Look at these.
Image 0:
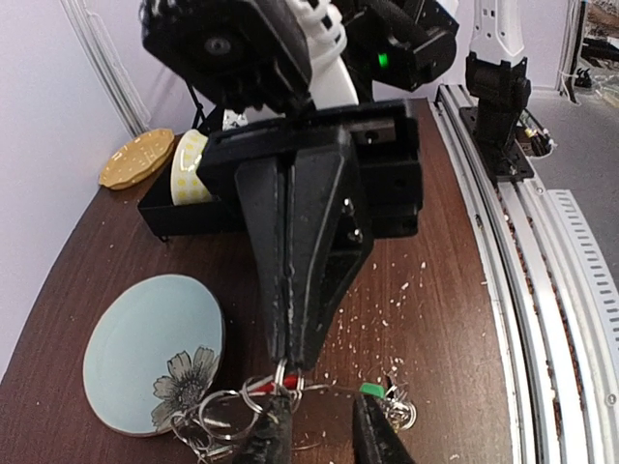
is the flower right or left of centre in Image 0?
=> Left
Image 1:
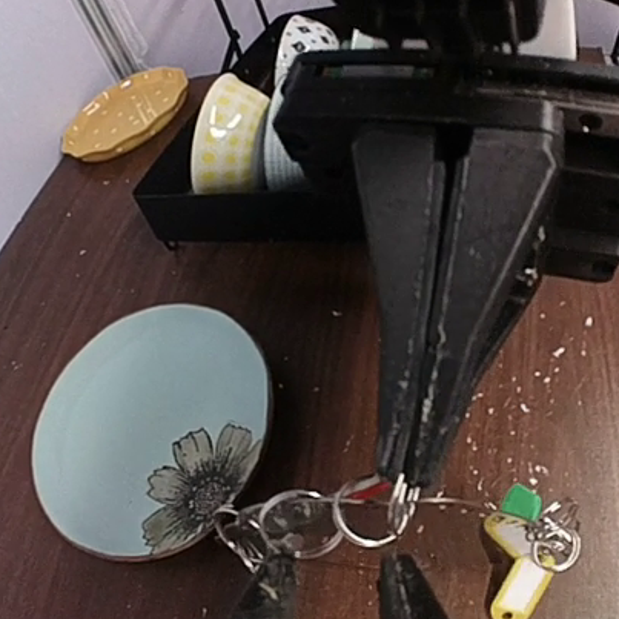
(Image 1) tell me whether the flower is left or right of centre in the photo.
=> Left
